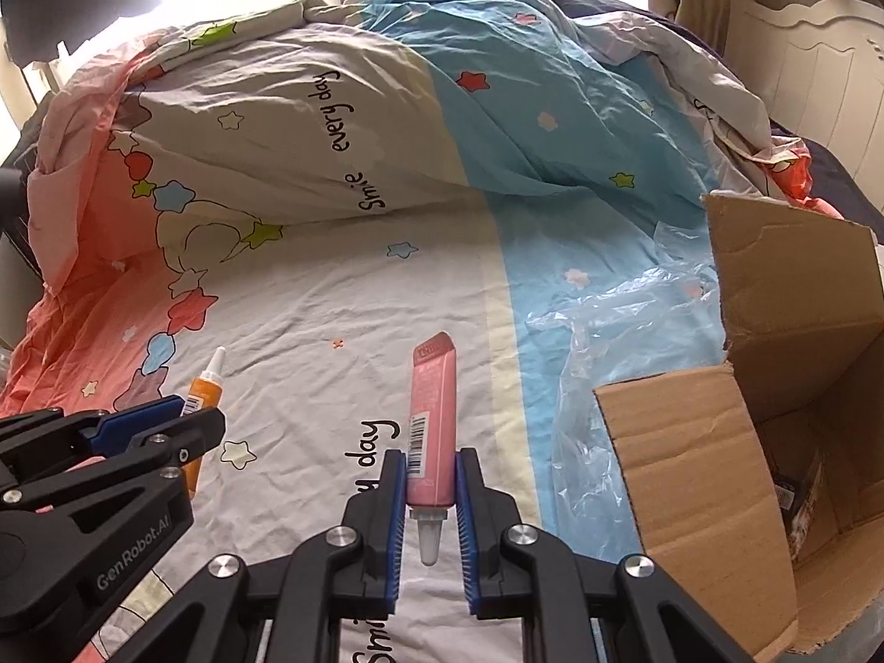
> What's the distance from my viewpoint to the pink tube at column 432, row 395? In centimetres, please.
12.3 cm
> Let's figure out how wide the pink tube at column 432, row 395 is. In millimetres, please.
15 mm
